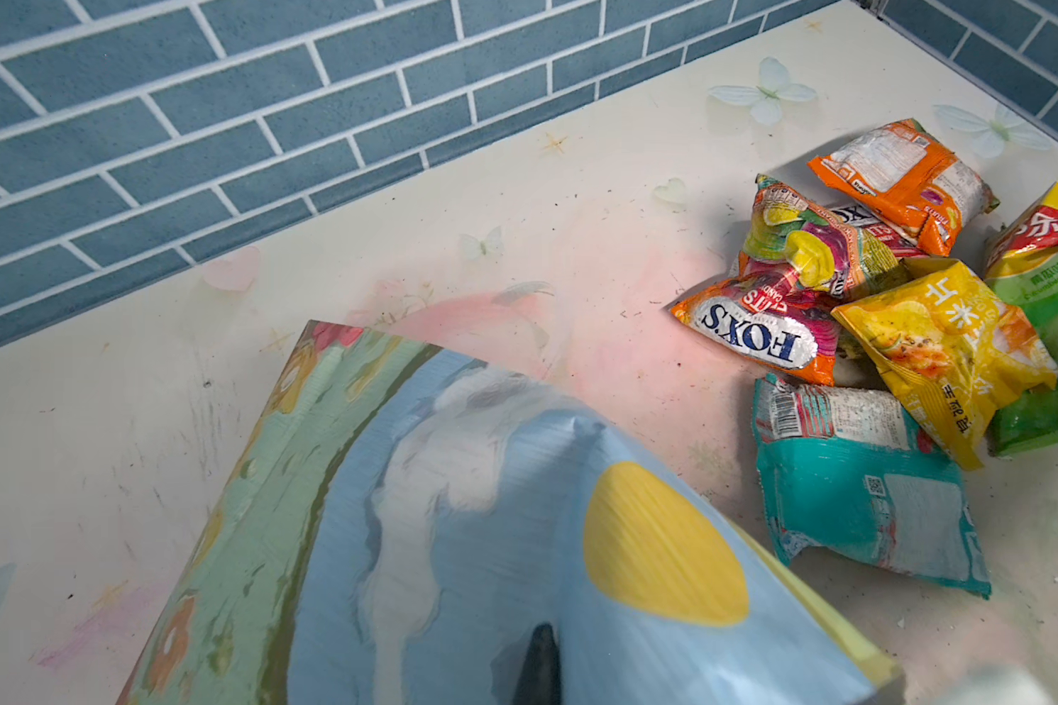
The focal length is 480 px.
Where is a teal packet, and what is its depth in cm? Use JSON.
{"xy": [862, 486], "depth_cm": 30.7}
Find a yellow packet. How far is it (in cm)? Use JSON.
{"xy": [956, 351], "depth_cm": 31.7}
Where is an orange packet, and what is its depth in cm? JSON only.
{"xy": [895, 167], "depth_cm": 42.1}
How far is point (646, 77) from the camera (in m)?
0.583
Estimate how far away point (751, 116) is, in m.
0.528
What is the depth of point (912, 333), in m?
0.326
